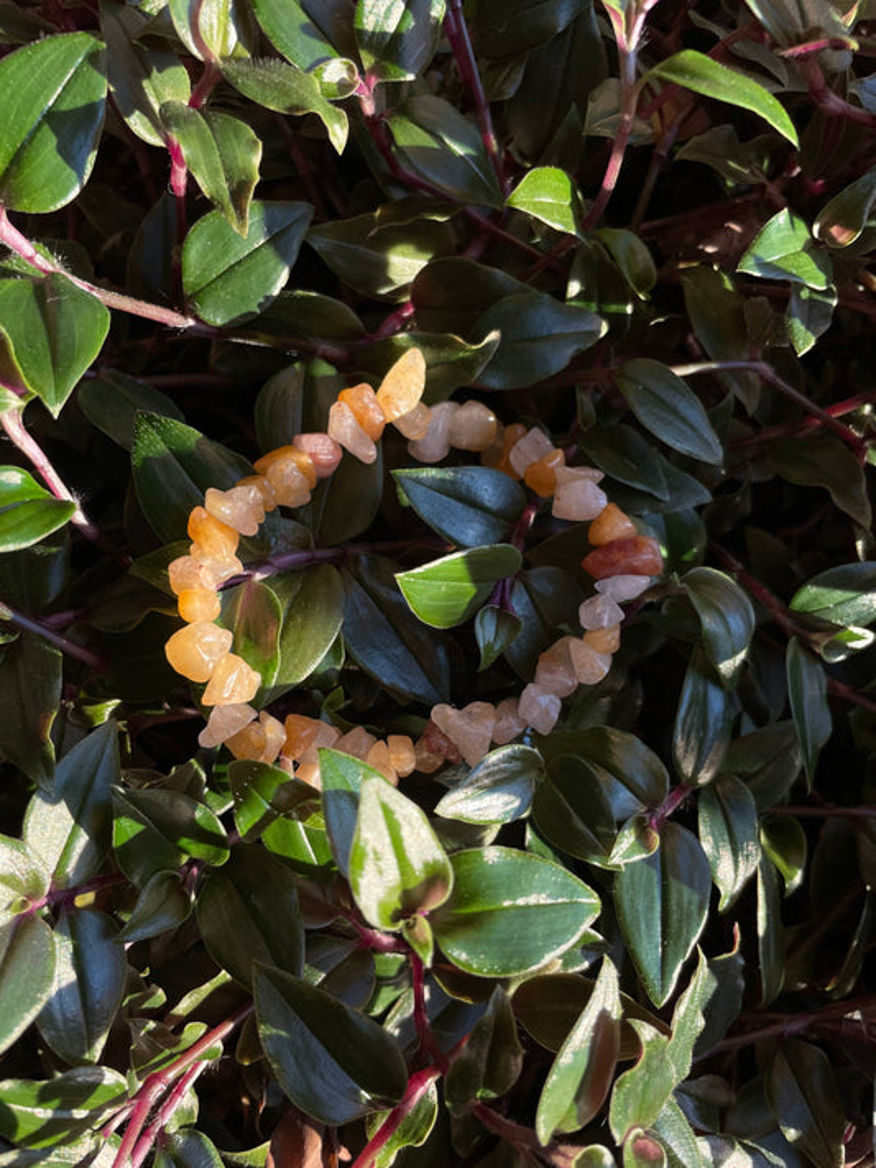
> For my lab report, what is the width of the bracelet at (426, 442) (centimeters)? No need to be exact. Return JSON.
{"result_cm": 7}
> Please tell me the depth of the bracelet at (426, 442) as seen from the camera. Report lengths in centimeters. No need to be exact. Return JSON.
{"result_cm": 24}
